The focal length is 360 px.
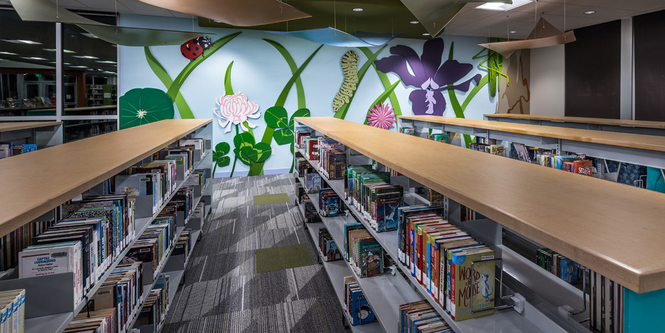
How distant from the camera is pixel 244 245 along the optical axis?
12.8 feet

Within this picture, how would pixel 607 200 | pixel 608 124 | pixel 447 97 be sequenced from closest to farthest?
pixel 607 200, pixel 608 124, pixel 447 97

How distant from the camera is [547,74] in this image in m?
8.82

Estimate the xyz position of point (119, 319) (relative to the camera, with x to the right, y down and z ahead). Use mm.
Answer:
(-1001, 720, 1683)

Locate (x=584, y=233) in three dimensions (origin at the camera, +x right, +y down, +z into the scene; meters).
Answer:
(0.55, 0.15, 0.78)

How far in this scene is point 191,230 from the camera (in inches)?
151

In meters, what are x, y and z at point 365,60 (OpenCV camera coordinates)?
(0.72, -2.32, 7.84)

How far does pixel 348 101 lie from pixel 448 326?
22.3 ft

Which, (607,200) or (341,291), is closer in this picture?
(607,200)

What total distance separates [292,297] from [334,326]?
1.67ft

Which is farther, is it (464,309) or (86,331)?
(86,331)

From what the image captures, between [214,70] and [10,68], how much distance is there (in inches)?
132

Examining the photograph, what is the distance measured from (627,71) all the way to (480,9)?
11.9 ft

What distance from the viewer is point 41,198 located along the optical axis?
3.67 feet

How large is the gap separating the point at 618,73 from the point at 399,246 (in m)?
8.28

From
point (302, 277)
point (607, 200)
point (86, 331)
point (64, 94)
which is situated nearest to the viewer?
point (607, 200)

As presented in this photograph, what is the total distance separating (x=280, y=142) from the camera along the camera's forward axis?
7527 millimetres

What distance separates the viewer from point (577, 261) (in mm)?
723

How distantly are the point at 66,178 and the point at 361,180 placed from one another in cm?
137

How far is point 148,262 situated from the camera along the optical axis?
214 cm

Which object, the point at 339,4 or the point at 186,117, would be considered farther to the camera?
the point at 186,117

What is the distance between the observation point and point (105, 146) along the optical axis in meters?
2.24

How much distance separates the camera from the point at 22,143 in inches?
203
